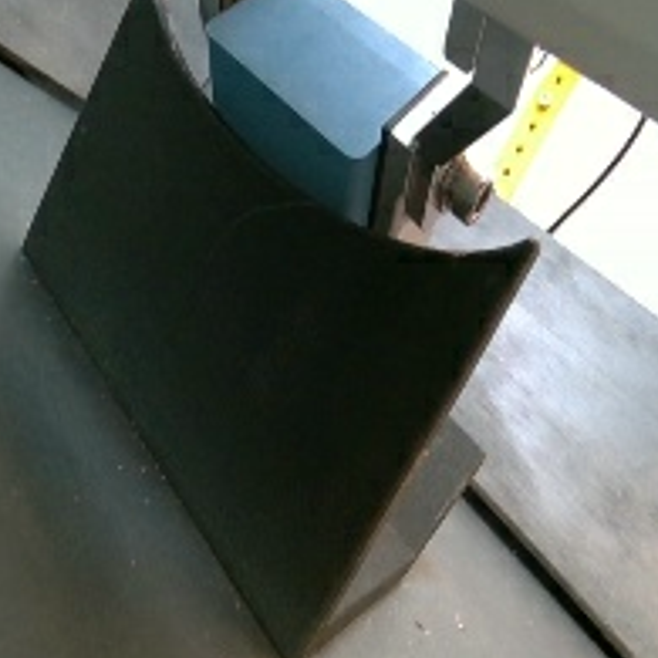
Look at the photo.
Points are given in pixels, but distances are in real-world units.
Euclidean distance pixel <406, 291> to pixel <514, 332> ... 29 cm.
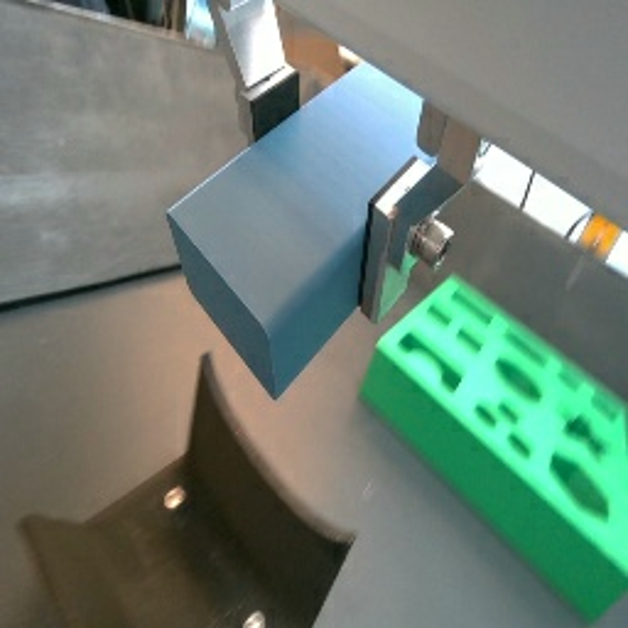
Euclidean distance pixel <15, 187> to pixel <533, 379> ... 52 cm.
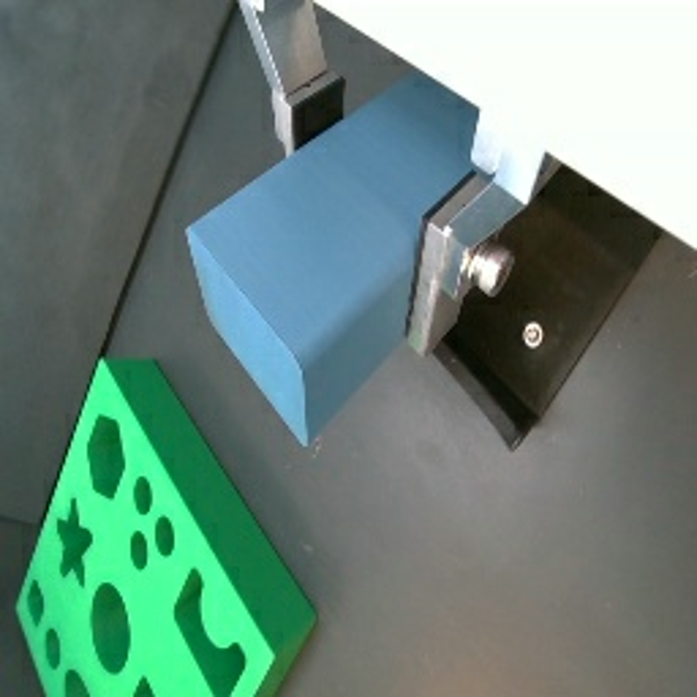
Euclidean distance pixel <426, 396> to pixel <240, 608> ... 15 cm.
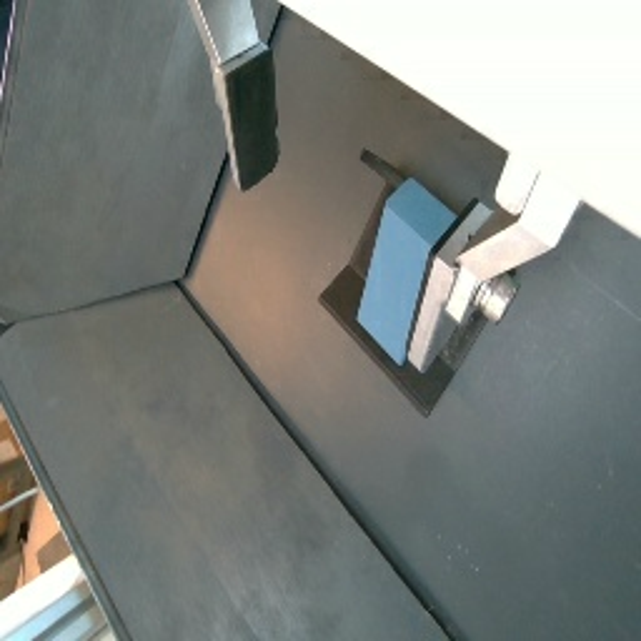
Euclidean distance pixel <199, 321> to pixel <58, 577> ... 24 cm.
